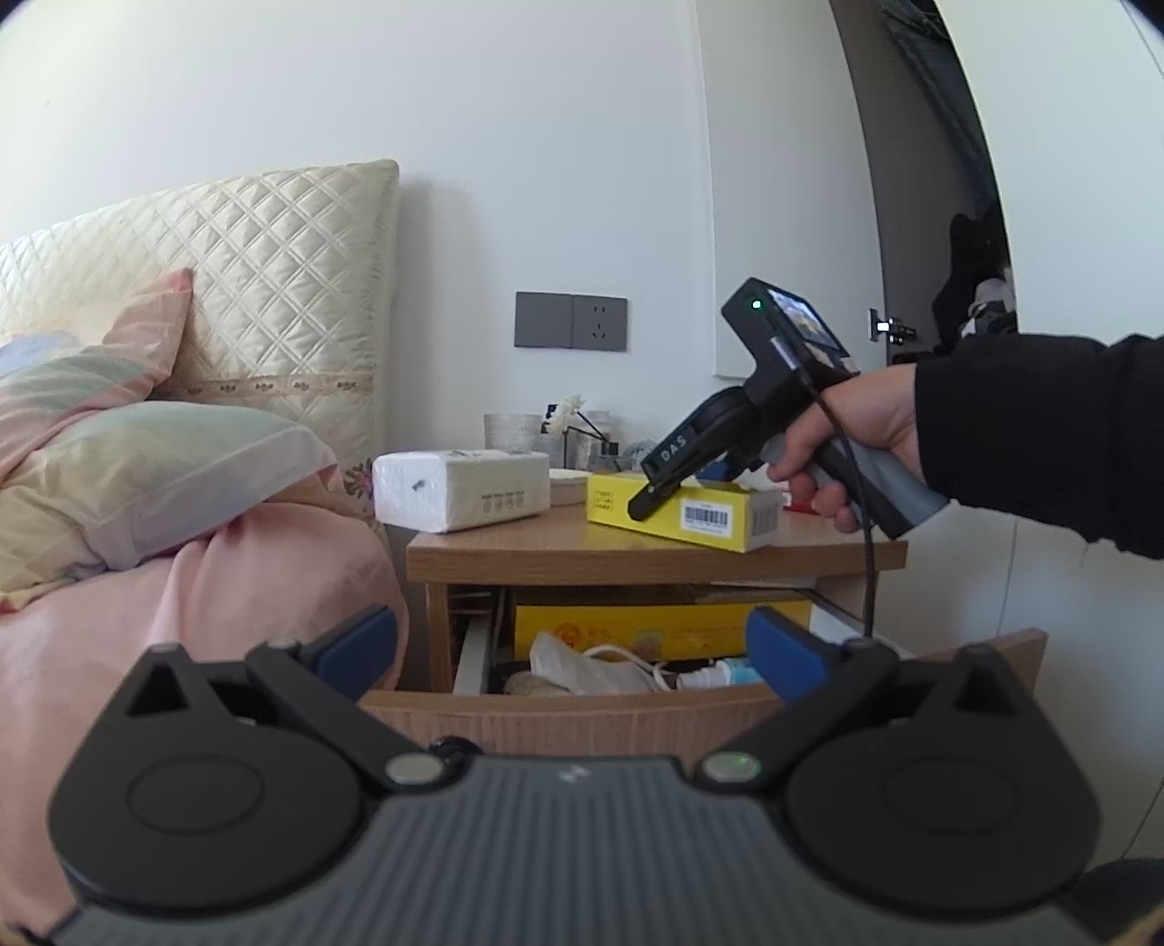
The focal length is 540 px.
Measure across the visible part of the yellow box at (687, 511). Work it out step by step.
Physical size ≈ 15.2 cm
Endpoints: (587, 499), (777, 523)
Apparent size = √((777 - 587)² + (523 - 499)²) = 192 px
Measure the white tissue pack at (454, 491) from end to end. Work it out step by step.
Physical size ≈ 15.5 cm
Endpoints: (373, 491), (549, 491)
Apparent size = 549 - 373 = 176 px
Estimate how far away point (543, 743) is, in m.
0.195
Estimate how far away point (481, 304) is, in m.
0.764
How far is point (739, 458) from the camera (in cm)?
34.7
